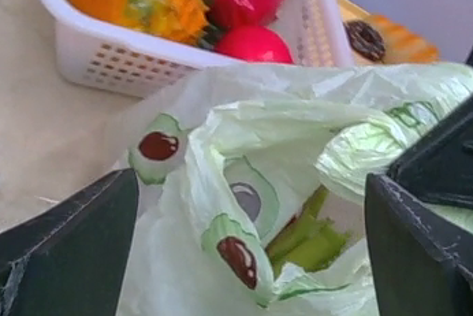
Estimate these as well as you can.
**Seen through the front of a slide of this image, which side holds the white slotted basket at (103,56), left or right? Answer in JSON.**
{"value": "left"}

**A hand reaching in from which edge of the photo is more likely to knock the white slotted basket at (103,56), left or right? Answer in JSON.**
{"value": "left"}

